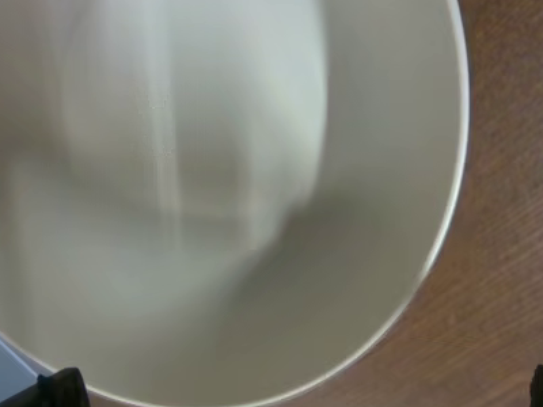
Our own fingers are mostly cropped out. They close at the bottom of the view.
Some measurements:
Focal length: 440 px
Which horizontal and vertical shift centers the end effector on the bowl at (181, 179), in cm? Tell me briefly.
Move the gripper 5.0 centimetres left and 1.4 centimetres up.
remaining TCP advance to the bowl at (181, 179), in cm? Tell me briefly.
10.5 centimetres from the fingertips.
